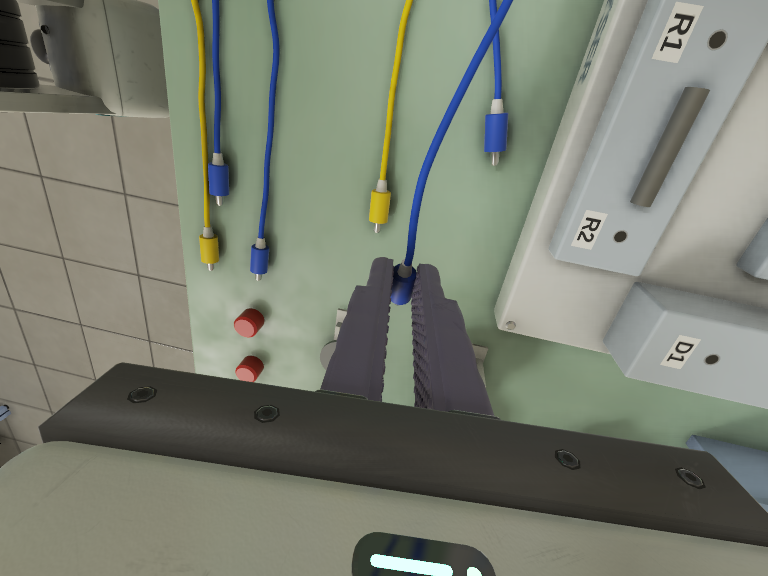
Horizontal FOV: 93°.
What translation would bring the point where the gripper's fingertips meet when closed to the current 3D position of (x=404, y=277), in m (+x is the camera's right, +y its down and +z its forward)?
(0.000, -0.001, -0.010)

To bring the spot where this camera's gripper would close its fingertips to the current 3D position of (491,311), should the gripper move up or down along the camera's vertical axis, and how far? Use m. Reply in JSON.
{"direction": "down", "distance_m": 0.023}

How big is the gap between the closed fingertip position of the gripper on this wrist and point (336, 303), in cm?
12.4

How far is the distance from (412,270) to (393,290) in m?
0.016

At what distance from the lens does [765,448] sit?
0.318 meters

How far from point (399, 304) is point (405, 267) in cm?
2.9

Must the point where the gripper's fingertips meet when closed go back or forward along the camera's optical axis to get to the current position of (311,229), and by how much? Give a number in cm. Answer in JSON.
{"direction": "forward", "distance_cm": 8.4}

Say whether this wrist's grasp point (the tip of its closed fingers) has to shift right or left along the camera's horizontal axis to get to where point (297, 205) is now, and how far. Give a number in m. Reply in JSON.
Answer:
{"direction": "left", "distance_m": 0.078}

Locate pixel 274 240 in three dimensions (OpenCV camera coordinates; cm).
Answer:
(-9.0, -3.9, 30.1)

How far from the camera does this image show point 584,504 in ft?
0.203

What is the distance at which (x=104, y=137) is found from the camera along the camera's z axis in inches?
44.38

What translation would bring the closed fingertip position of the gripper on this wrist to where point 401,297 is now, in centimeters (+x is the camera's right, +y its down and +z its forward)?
(-0.1, 1.0, 0.0)

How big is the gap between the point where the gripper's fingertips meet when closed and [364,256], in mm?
94

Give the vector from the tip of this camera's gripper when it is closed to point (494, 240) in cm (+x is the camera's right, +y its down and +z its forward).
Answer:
(7.2, -3.1, 6.5)

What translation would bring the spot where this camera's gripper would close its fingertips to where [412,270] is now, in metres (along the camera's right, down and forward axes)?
(0.005, -0.005, -0.006)

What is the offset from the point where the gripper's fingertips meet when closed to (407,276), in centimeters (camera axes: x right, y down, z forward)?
(0.2, -0.2, -1.0)

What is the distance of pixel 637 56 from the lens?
0.176 metres

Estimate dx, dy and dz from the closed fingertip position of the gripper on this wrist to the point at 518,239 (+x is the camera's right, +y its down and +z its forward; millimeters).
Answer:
(89, -31, 62)

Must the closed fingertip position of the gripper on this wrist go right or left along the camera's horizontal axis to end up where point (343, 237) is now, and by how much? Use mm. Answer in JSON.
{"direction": "left", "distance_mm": 43}
